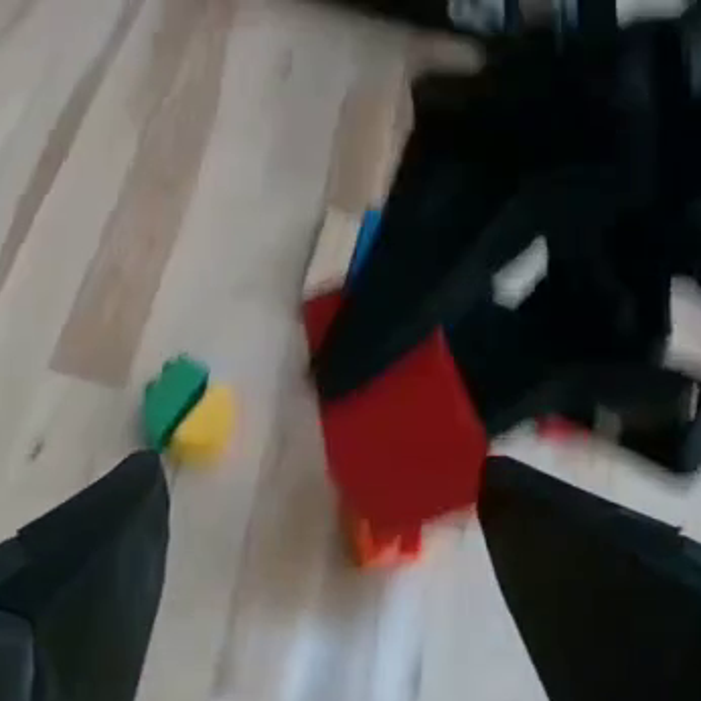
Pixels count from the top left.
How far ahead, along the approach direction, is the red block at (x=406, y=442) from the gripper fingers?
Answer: 2.6cm.
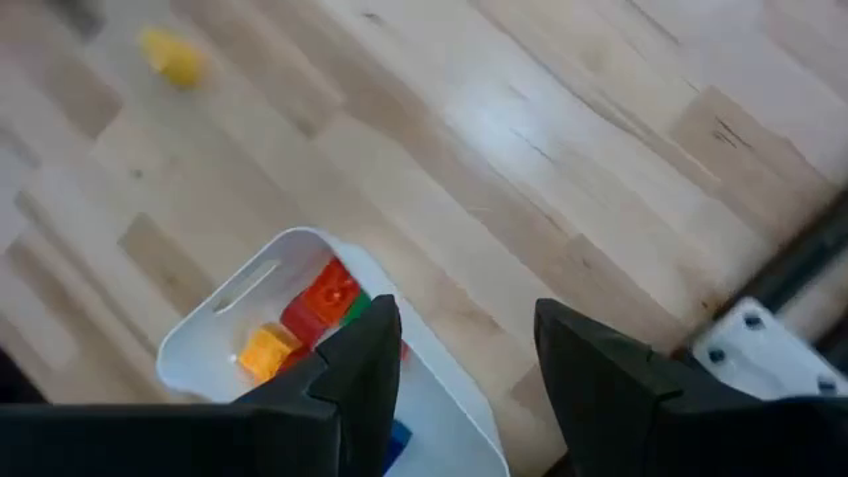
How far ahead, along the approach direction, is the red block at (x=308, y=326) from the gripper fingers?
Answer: 17.3cm.
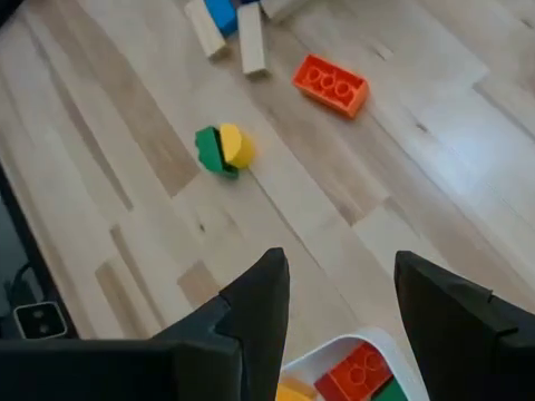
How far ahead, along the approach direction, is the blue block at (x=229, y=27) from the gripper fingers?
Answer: 32.9cm.
